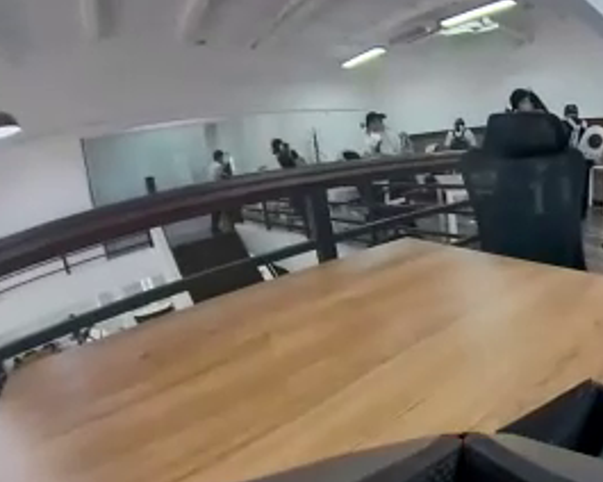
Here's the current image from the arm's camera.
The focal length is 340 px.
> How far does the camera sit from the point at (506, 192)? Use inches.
43.3 inches
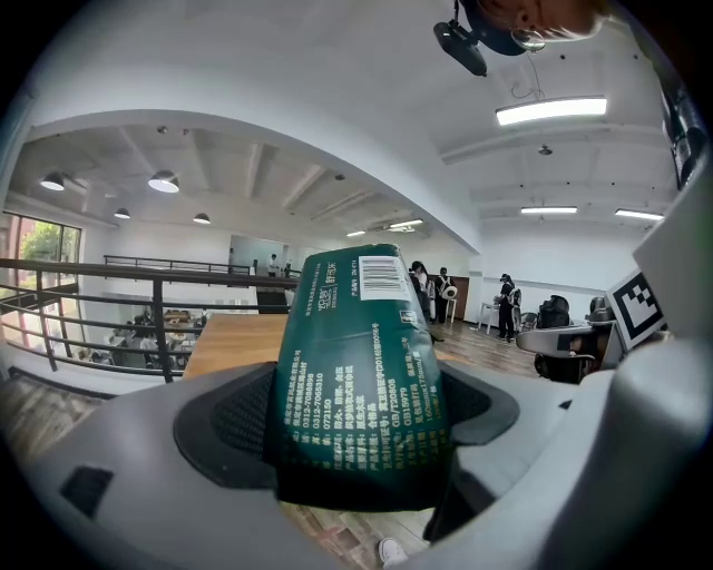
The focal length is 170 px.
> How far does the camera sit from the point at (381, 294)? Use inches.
4.0 inches
